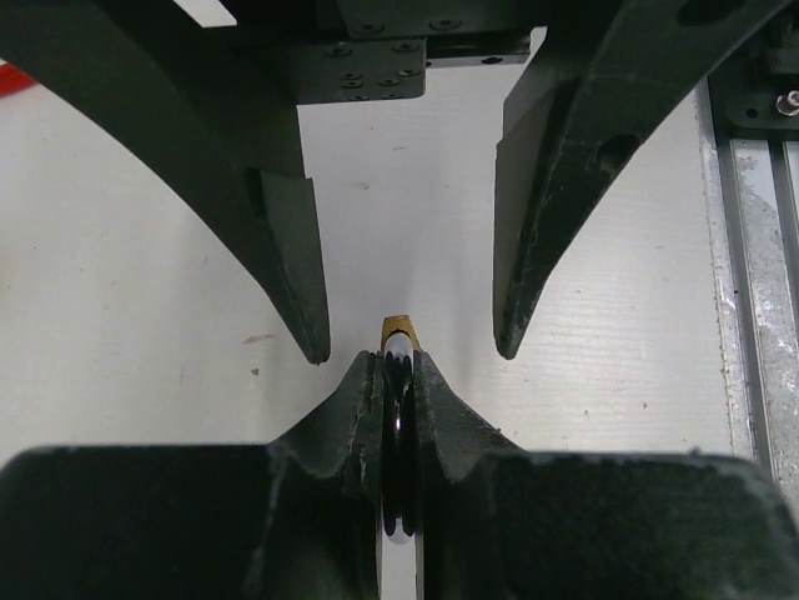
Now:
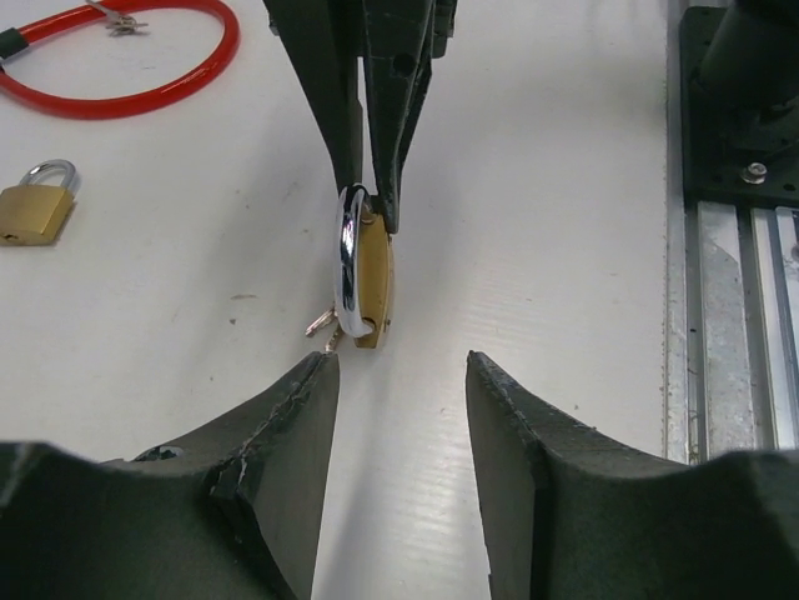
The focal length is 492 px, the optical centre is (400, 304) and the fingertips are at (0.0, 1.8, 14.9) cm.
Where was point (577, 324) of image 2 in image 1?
[630, 312]
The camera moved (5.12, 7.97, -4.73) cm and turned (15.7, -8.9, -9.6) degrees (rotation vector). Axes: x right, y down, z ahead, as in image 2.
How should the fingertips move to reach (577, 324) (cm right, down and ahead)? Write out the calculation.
In image 1: (630, 312)
Lens distortion: small
Corrected for the turn = (630, 312) rotated by (-15.7, 8.9, 9.6) degrees = (731, 511)
Disparity in y = 511 - 324 = 187 px
Pixels from centre = 511 - 304 = 207 px
Depth = (focal length * move down - pixels from centre * move ahead) / disparity = (492 * 7.97 - 207 * (-4.73)) / 187 = (3921.24 - (-979.11)) / 187 = 4900.35 / 187 = 26.2 cm
Right of the camera = (x - centre x) * depth / focal length = (577 - 400) * 26.2 / 492 = 9.4 cm
Down from the camera = (y - centre y) * depth / focal length = (324 - 304) * 26.2 / 492 = 1.1 cm
Offset = (right, down, depth) - fingertips = (9.4, 1.1, 26.2) - (0.0, 1.8, 14.9) = (9.4, -0.7, 11.3) cm
If I closed now, would that point be between the fingertips? no
